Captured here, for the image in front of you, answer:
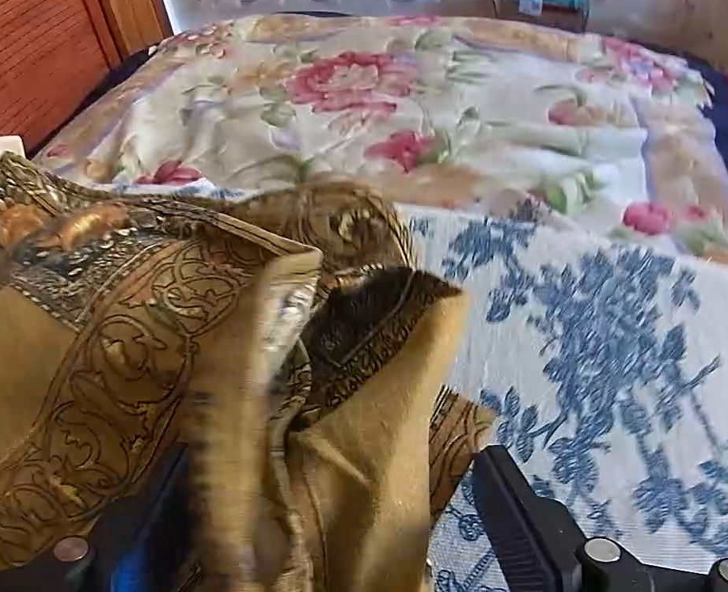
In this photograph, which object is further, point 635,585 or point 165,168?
point 165,168

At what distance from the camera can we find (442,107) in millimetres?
790

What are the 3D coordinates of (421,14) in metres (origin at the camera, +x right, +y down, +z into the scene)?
(0.219, -1.029, 1.604)

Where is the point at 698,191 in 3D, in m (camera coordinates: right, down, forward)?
(0.497, -0.164, 0.607)

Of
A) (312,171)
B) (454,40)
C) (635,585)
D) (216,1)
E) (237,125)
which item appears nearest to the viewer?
(635,585)

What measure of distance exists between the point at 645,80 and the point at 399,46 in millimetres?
522

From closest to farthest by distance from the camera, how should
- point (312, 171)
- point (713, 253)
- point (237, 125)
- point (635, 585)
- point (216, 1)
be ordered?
point (635, 585)
point (713, 253)
point (312, 171)
point (237, 125)
point (216, 1)

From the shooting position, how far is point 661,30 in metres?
1.327

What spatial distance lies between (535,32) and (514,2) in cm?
53.6

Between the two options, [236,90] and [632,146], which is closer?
[632,146]

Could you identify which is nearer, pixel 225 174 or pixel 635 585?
pixel 635 585

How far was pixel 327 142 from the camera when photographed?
2.416 feet

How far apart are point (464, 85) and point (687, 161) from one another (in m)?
0.413

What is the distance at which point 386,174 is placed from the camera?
65.8 centimetres

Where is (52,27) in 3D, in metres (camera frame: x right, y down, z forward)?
(-0.677, -0.618, 0.829)

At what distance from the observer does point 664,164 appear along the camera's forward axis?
651 millimetres

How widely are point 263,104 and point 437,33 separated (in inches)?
17.07

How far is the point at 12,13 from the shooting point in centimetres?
71.1

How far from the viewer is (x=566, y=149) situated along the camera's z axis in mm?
684

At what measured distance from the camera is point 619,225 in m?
0.568

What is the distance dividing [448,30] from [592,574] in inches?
44.87

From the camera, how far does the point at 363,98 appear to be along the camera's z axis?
0.831 m

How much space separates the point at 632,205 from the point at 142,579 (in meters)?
0.684
